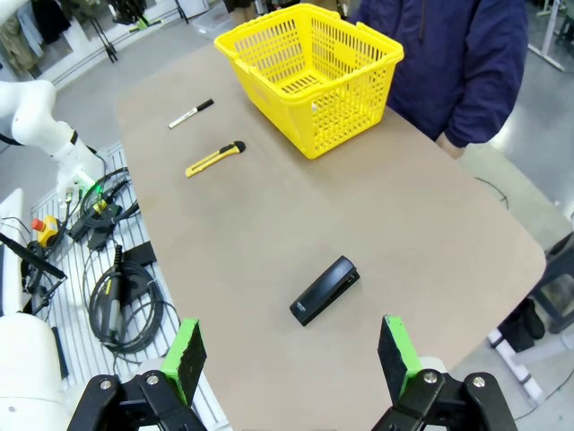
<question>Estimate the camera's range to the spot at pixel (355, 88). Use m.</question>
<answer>0.521</answer>
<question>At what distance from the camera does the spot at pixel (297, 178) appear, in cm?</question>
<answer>63.2</answer>
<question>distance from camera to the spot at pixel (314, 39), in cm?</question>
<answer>71.8</answer>
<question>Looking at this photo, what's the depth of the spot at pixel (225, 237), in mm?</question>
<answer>593</answer>
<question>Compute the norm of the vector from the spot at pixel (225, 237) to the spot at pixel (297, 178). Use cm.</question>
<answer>18.0</answer>
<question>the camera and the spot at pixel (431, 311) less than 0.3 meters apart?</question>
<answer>Nope</answer>
